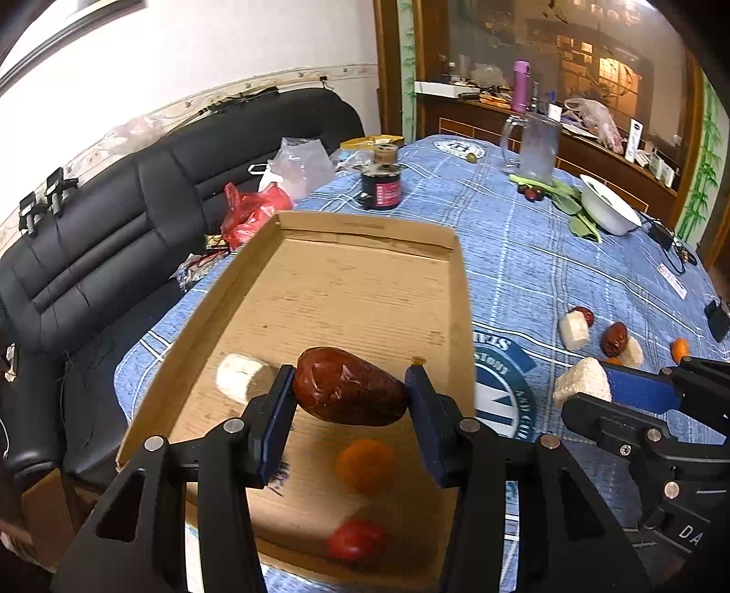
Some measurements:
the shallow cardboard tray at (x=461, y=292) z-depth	8.9 in.
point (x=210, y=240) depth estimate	34.0 in.
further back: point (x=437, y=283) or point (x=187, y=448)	Point (x=437, y=283).
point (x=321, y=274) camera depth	11.0 in.
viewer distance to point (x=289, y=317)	9.4 in.
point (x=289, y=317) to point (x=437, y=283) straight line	5.7 in.
